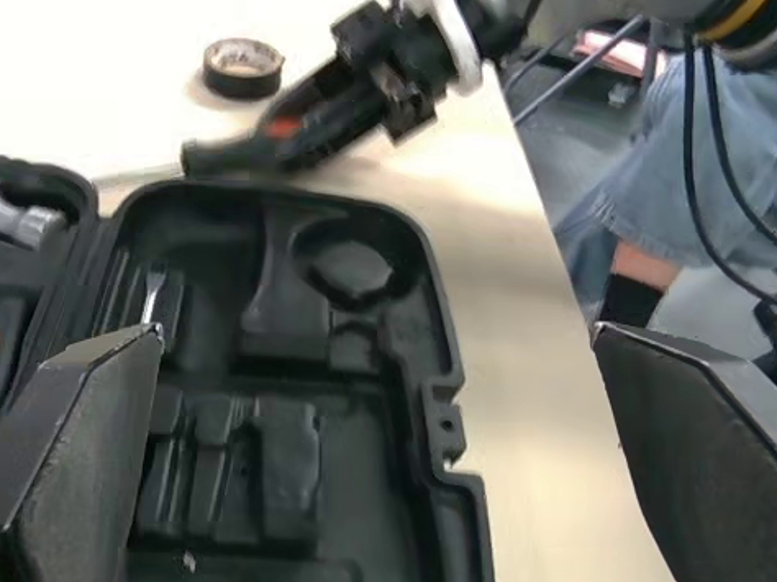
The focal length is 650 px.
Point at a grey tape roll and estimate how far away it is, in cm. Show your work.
Location: (243, 69)
Opposite edges: (204, 62), (279, 76)
Size in the image = √((279 - 204)² + (76 - 62)²) = 76 px
True size ≈ 4.4 cm
Distance from the camera = focal length × true size / size in the image = 650 × 4.4 / 76 = 37.6 cm
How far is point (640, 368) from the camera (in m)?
0.090
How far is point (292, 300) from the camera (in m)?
0.256
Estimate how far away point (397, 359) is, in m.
0.246
